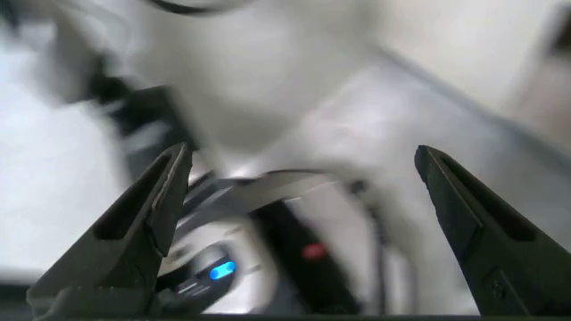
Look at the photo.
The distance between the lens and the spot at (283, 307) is 392 millimeters.
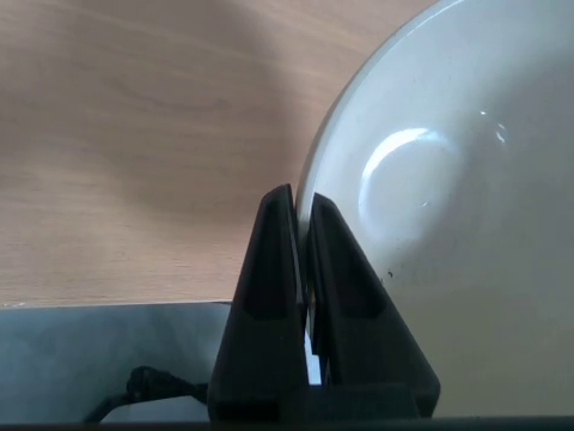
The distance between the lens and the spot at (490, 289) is 173 millimeters.
